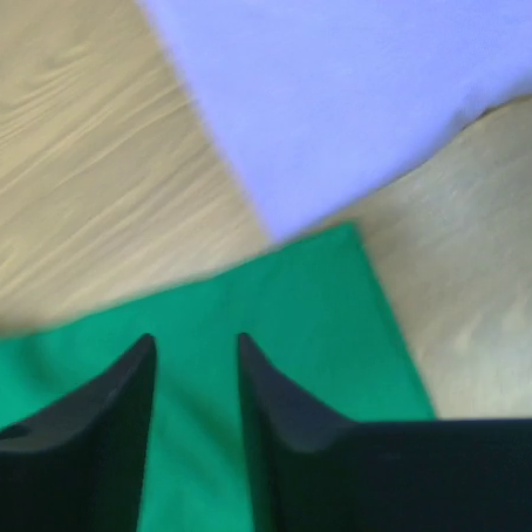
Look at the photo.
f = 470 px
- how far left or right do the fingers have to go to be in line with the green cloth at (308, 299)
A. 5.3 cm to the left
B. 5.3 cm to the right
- B
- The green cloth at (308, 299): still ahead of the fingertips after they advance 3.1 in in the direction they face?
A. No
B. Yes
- A
